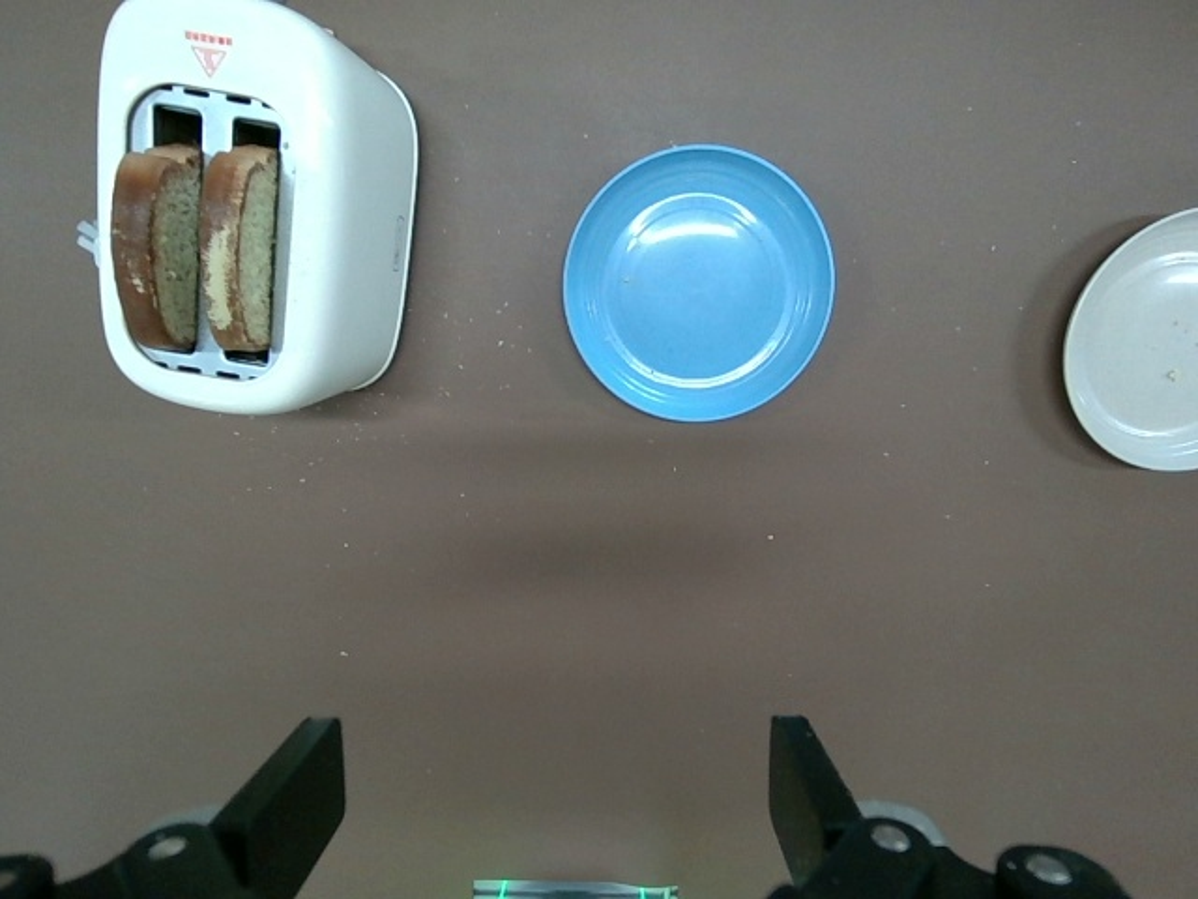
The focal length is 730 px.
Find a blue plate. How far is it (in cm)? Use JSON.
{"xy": [701, 272], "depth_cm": 54.5}
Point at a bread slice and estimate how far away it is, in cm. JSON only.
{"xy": [238, 205], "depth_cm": 34.8}
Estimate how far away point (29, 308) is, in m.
0.56
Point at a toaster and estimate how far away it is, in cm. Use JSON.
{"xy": [218, 75], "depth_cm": 37.1}
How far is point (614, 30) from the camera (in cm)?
51.0
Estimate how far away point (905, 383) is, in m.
0.57
